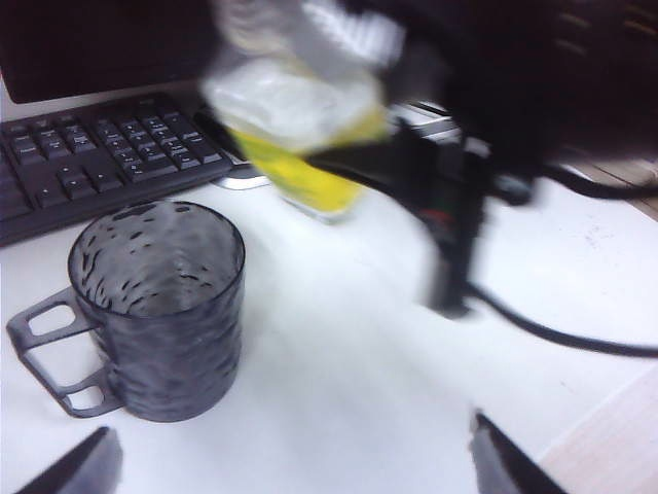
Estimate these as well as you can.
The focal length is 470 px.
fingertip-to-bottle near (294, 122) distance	133 millimetres
